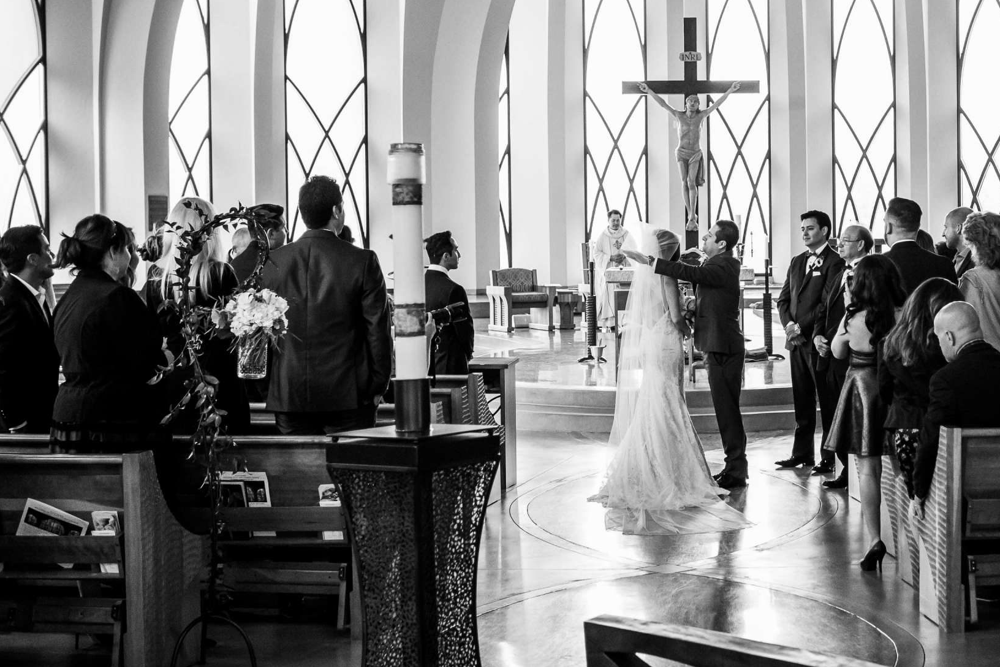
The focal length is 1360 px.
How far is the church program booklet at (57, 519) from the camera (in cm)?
455.1
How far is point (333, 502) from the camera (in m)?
5.000
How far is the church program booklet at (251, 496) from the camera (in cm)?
501.6
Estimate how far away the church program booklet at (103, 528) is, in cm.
453.5
